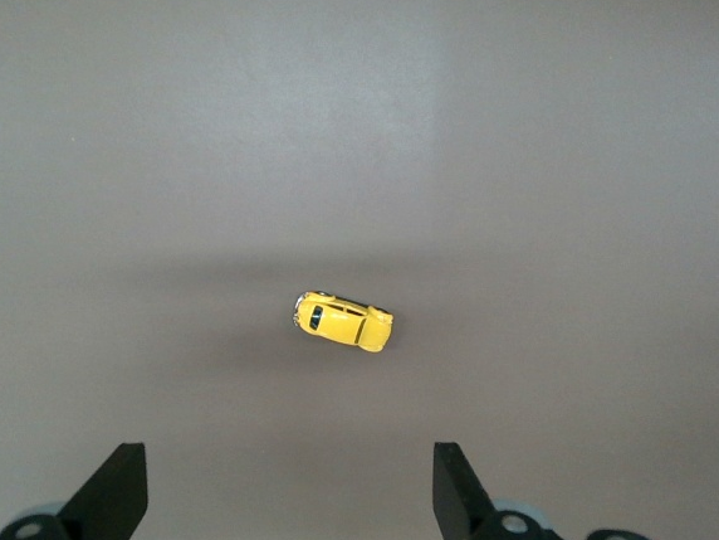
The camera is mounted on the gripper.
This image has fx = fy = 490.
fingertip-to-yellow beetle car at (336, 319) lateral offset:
Right: 25 millimeters
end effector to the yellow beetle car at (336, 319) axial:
352 millimeters
